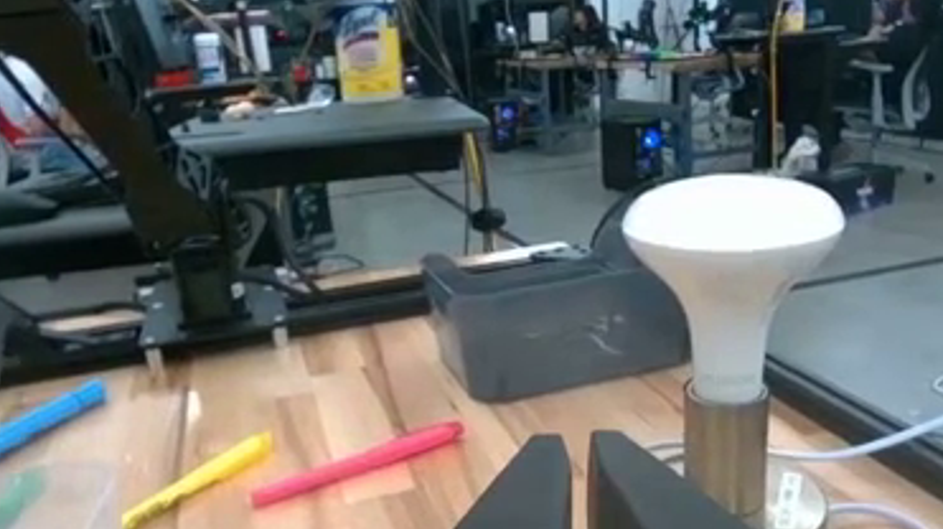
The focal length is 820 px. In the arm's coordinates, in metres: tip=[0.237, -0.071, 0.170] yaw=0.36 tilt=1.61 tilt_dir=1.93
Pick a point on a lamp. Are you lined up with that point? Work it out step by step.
Lamp: at (730, 232)
Going straight down, the gripper lands: below the image
Offset right in the image ~ 0.081 m
Offset up in the image ~ 0.232 m
Image right, in the arm's axes = (cos(yaw), sin(yaw)) = (cos(0.36), sin(0.36)) = (0.936, 0.352)
Image up, in the arm's axes = (-sin(yaw), cos(yaw)) = (-0.352, 0.936)
Move = offset right * image right + offset up * image up = 0.081 * (0.936, 0.352) + 0.232 * (-0.352, 0.936) = (-0.006, 0.246) m
New position = tip + move = (0.237, -0.071) + (-0.006, 0.246) = (0.231, 0.175) m
Length of the move = sqrt((-0.006)**2 + 0.246**2) = 0.246 m
Lined up (within 0.02 m)? 0.246 >= 0.02, so no
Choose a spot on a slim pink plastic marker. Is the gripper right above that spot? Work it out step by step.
Slim pink plastic marker: at (438, 436)
Going straight down, the gripper lands: below the image
Offset right in the image ~ -0.063 m
Offset up in the image ~ 0.378 m
Image right, in the arm's axes = (cos(yaw), sin(yaw)) = (cos(0.36), sin(0.36)) = (0.936, 0.352)
Image up, in the arm's axes = (-sin(yaw), cos(yaw)) = (-0.352, 0.936)
Move = offset right * image right + offset up * image up = -0.063 * (0.936, 0.352) + 0.378 * (-0.352, 0.936) = (-0.192, 0.332) m
New position = tip + move = (0.237, -0.071) + (-0.192, 0.332) = (0.045, 0.261) m
Length of the move = sqrt((-0.192)**2 + 0.332**2) = 0.384 m
Lined up (within 0.02 m)? 0.384 >= 0.02, so no
